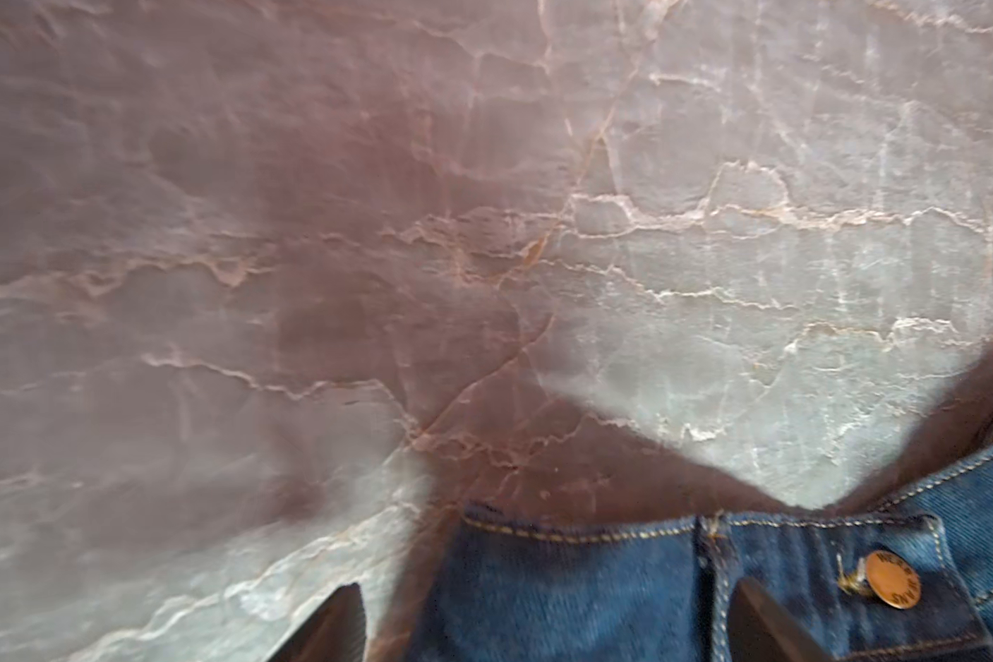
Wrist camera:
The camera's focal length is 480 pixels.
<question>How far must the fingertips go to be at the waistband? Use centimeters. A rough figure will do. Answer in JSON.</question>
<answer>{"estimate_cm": 1}</answer>
